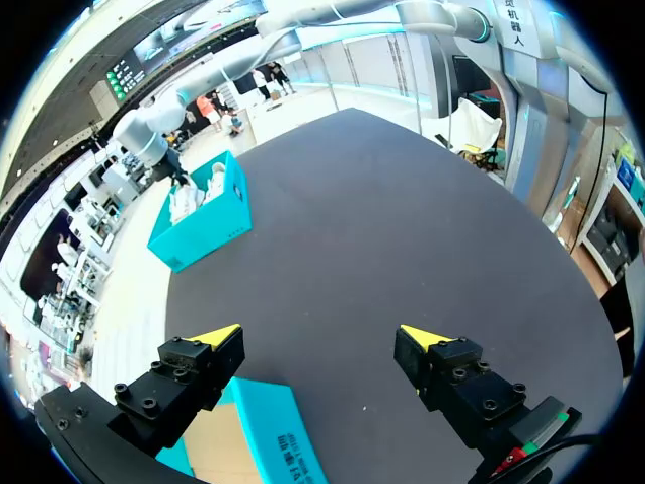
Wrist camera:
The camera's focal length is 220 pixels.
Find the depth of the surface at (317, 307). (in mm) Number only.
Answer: 369
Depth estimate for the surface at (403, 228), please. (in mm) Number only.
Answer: 421
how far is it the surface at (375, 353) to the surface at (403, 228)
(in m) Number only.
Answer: 0.252
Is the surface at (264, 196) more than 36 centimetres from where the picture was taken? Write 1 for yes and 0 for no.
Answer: 1
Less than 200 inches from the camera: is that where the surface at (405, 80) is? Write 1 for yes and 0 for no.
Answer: 1
